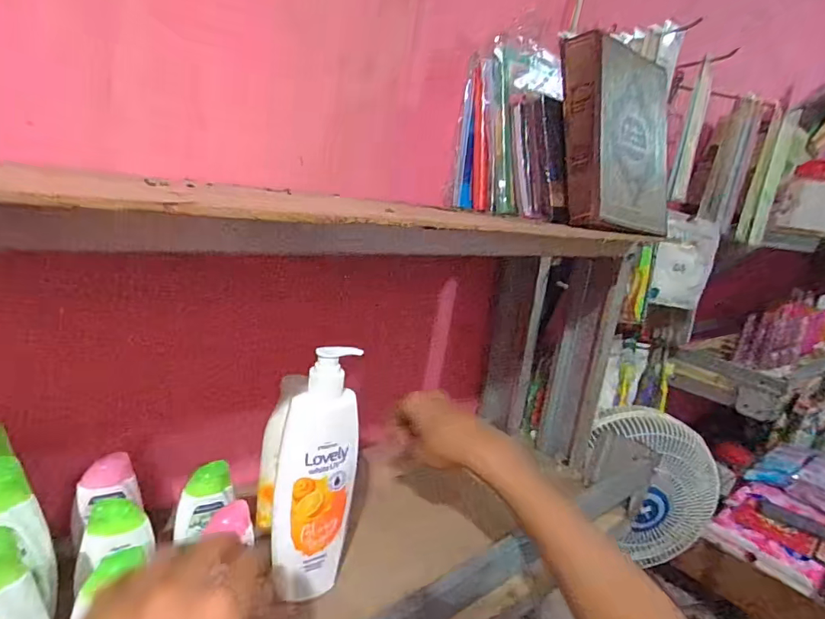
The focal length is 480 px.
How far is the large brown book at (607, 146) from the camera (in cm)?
59.4
